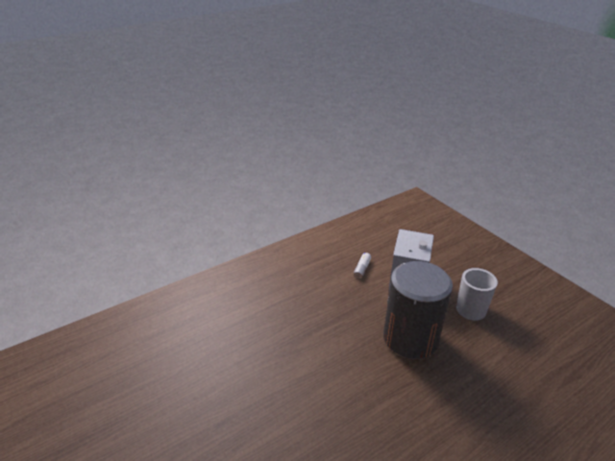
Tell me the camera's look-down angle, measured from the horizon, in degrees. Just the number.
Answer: 36
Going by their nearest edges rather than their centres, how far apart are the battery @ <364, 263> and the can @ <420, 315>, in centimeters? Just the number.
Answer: 9.6
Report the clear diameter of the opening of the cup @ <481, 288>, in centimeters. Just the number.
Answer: 4.0
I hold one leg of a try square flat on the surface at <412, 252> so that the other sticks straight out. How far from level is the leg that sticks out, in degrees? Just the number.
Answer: 89
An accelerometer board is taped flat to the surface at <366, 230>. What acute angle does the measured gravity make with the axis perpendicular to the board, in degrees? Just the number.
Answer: 0
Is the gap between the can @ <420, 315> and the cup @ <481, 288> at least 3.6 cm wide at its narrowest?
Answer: yes
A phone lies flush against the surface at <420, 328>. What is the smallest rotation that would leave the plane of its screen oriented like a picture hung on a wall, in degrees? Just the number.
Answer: 0
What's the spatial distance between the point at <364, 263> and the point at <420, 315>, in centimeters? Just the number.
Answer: 19.9
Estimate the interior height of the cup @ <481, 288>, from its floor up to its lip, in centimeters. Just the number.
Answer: 5.1
